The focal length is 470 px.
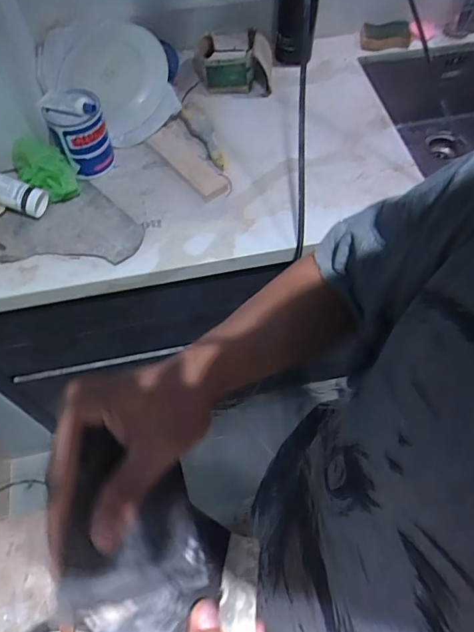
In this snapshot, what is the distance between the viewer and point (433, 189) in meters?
0.302

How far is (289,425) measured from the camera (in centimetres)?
147.2

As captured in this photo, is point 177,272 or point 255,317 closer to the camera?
point 255,317

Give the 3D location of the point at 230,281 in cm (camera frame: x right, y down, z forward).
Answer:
(-1.3, -6.5, 87.2)

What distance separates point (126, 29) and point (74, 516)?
0.944m

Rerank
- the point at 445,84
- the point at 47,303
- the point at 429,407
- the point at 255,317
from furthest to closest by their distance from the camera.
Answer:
the point at 445,84 > the point at 47,303 > the point at 255,317 > the point at 429,407

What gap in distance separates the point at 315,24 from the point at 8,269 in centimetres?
81.6

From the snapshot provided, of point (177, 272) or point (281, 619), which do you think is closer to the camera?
point (281, 619)

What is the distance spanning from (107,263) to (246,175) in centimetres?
31.8

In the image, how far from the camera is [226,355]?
0.346 metres

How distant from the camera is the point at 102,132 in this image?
83.6 centimetres

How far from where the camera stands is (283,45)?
0.981 metres

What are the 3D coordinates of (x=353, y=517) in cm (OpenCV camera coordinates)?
(8.0, 14.0, 32.2)

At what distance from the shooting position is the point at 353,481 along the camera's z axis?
32.8 cm

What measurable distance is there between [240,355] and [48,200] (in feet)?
1.979

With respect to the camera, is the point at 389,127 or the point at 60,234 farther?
the point at 389,127

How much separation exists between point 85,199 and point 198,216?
212 millimetres

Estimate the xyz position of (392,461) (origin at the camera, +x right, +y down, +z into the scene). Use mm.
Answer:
(97, 91, 290)

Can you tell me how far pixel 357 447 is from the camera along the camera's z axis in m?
0.336

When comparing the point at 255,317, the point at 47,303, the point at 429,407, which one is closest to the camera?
the point at 429,407

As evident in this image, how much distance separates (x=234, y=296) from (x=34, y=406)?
63.4cm

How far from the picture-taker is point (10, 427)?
4.242 feet

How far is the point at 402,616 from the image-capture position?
0.278m
